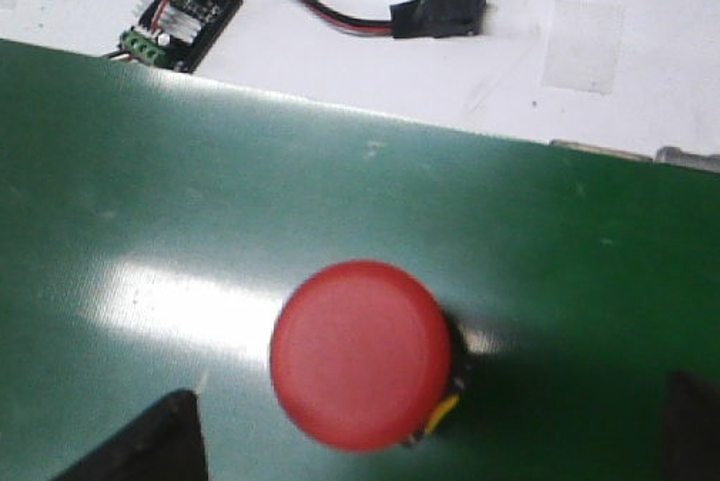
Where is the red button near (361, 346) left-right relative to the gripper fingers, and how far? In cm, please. 1.5 centimeters to the left
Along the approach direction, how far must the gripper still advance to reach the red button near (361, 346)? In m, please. 0.017 meters
